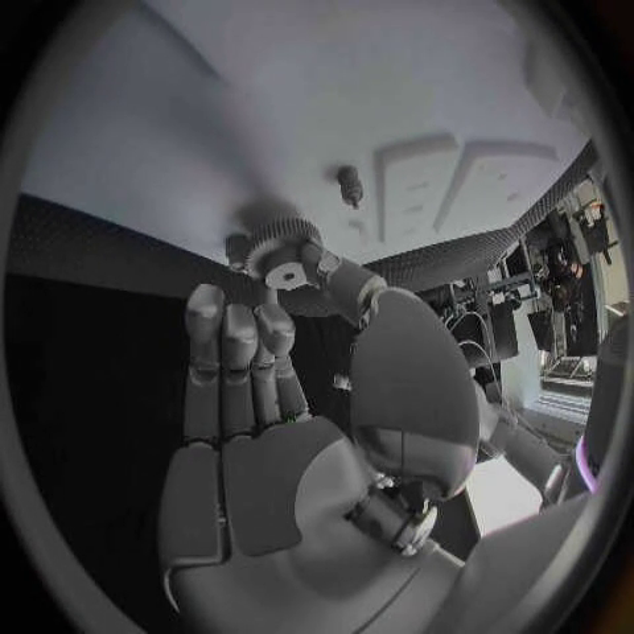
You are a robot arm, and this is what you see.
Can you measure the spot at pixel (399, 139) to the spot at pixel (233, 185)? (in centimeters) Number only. 9.9
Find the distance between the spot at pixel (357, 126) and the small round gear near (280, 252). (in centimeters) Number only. 7.9
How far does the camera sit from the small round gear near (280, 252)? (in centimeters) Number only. 12.0
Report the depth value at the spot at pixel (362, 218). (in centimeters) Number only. 14.6
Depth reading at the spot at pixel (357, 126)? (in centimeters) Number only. 6.8
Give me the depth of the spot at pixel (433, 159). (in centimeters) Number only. 7.7
